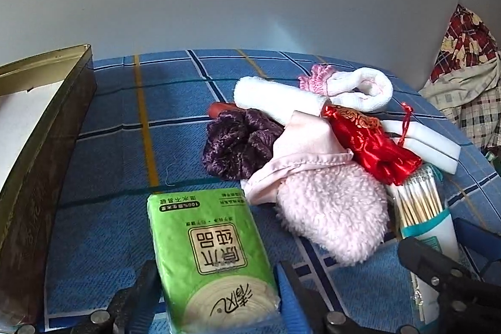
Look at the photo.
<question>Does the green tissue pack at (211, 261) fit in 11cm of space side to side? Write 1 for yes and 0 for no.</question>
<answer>1</answer>
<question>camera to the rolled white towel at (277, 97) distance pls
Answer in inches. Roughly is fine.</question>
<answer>Approximately 7in</answer>
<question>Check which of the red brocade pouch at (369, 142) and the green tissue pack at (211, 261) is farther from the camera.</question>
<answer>The red brocade pouch</answer>
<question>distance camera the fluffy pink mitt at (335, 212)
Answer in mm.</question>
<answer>Approximately 128mm</answer>
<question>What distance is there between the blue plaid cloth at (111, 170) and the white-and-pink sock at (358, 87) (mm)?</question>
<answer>Approximately 241mm</answer>
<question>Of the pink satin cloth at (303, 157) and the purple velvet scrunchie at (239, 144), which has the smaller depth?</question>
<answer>The pink satin cloth</answer>
